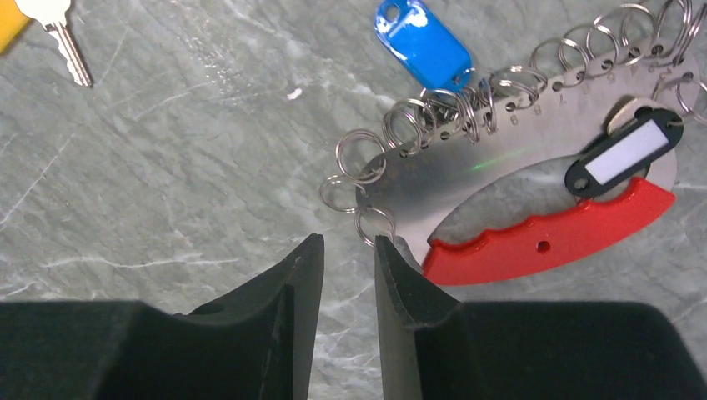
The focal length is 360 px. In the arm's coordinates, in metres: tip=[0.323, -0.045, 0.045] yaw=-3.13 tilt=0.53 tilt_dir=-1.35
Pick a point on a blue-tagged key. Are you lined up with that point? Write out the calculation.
Blue-tagged key: pixel (418, 39)
Spot straight below the gripper: (358, 209)
Offset right in the image: about 0.026 m
Offset up in the image: about 0.079 m
Image right, in the arm's axes = (cos(yaw), sin(yaw)) = (cos(-3.13), sin(-3.13)) = (-1.000, -0.012)
Image up, in the arm's axes = (-sin(yaw), cos(yaw)) = (0.012, -1.000)
Move = offset right * image right + offset up * image up = 0.026 * (-1.000, -0.012) + 0.079 * (0.012, -1.000) = (-0.025, -0.079) m
Goal = tip + move = (0.323, -0.045) + (-0.025, -0.079) = (0.298, -0.124) m
Distance to move = sqrt((-0.025)^2 + (-0.079)^2) = 0.083 m
Lined up (within 0.02 m)? 0.083 >= 0.02, so no
